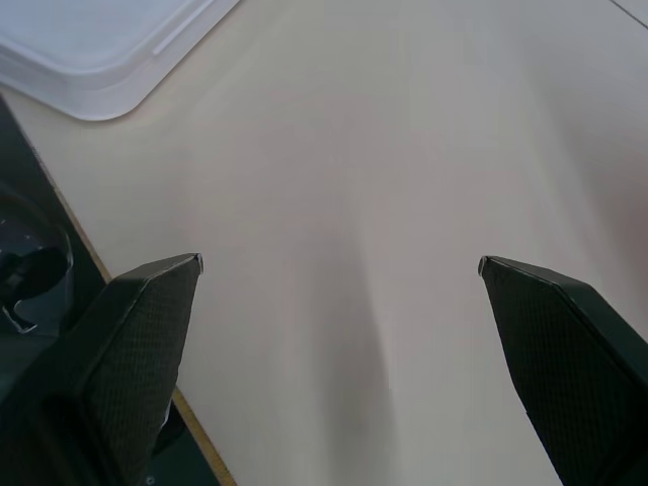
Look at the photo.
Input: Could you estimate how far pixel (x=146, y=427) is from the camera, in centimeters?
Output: about 7 centimeters
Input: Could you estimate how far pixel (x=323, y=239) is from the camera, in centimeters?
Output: about 17 centimeters
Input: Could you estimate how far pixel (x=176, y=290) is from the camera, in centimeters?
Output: about 8 centimeters
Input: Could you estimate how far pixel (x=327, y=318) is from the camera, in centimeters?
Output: about 15 centimeters
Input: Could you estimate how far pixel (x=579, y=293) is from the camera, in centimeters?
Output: about 7 centimeters
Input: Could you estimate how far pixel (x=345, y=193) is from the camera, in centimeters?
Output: about 18 centimeters
